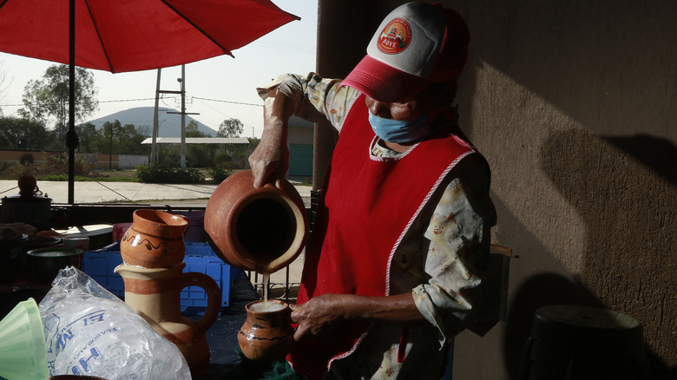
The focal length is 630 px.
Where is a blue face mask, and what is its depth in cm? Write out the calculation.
Position in the image: (400, 128)
Edges: (371, 127), (430, 130)
Span in pixels = √((430 − 371)² + (130 − 127)²) = 59 px
True span ≈ 11.4 cm
Depth = focal length × true span / span in pixels = 630 × 11.4 / 59 = 121.7 cm
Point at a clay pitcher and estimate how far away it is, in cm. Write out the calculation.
Position in the image: (256, 223)
Edges: (207, 203), (305, 245)
Span in pixels = √((305 − 207)² + (245 − 203)²) = 107 px
True span ≈ 22.2 cm
Depth = focal length × true span / span in pixels = 630 × 22.2 / 107 = 130.7 cm
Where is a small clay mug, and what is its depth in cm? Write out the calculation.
Position in the image: (266, 330)
Edges: (259, 360), (273, 299)
Span in pixels = √((273 − 259)² + (360 − 299)²) = 63 px
True span ≈ 12.7 cm
Depth = focal length × true span / span in pixels = 630 × 12.7 / 63 = 127.0 cm
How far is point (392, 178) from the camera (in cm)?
124.7
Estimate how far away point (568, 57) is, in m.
1.92
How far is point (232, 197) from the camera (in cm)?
128.8
